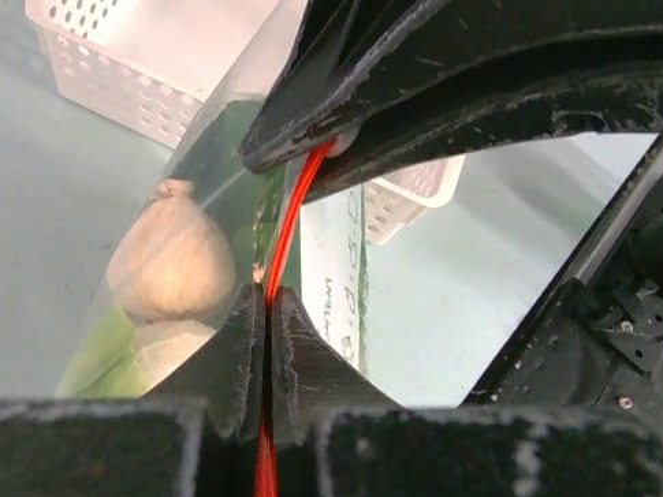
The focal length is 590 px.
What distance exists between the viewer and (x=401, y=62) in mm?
109

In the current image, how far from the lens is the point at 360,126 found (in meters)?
0.135

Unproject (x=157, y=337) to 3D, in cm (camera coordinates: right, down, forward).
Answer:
(-4.9, 2.5, 16.2)

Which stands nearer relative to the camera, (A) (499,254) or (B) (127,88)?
(B) (127,88)

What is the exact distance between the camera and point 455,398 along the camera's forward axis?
0.415m

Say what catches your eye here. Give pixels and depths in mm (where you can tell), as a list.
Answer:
- zipper (291,223)
- bok choy (224,163): 169 mm

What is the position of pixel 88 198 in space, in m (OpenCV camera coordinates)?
(-0.169, -0.035, 0.393)

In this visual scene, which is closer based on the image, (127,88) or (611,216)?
(127,88)

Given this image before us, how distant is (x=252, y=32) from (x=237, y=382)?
1.532ft

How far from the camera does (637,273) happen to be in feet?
1.597

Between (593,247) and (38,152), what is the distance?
0.442m

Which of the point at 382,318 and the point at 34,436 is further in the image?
the point at 382,318

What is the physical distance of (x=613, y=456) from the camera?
0.112 feet

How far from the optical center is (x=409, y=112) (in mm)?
126

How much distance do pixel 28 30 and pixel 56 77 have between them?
0.246 feet

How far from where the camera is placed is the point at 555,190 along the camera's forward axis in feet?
1.727

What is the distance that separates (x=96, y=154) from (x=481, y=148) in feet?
1.145

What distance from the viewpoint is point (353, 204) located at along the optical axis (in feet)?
0.659
